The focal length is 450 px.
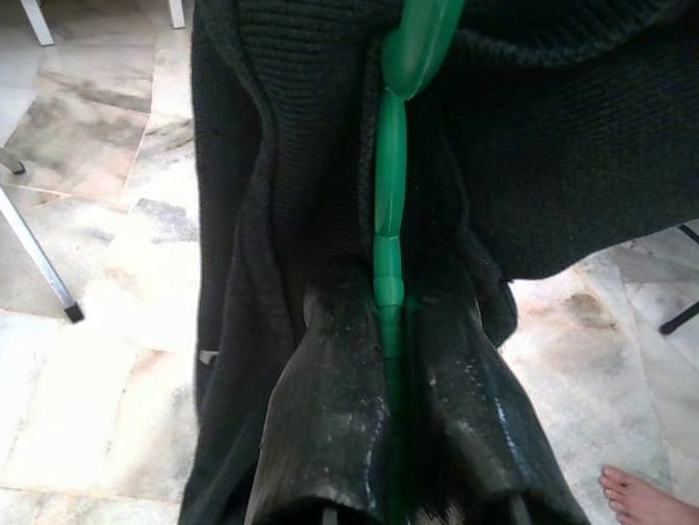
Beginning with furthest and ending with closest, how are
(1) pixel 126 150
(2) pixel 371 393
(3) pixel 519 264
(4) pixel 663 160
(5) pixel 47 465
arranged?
(1) pixel 126 150
(5) pixel 47 465
(3) pixel 519 264
(4) pixel 663 160
(2) pixel 371 393

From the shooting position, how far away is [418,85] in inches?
2.58

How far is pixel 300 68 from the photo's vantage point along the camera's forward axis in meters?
0.065

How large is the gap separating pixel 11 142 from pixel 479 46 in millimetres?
1268

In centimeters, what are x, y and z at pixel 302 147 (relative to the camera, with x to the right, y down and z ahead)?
(-0.8, -1.9, 7.6)

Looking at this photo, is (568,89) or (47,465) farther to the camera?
(47,465)

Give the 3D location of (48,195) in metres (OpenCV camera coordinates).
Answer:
(-0.642, -0.143, 0.954)

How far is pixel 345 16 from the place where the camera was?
0.199 feet

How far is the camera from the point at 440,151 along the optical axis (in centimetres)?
8.8

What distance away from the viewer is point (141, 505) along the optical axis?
26.10 inches

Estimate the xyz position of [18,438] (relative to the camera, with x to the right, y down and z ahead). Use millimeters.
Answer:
(-512, 273, 691)

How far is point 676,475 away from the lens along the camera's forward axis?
81.9 cm

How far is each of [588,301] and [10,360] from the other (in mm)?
1136

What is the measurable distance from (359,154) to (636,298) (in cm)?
115.3

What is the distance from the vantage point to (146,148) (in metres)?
1.071

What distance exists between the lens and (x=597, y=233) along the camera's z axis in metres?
0.095

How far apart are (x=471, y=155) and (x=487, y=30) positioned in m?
0.028

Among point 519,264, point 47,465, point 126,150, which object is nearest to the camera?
point 519,264

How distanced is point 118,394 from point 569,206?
2.694ft

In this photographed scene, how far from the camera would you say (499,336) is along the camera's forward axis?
11.4cm

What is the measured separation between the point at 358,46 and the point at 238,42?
17 millimetres

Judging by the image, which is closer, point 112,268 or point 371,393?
point 371,393

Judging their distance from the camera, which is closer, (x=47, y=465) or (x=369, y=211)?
(x=369, y=211)
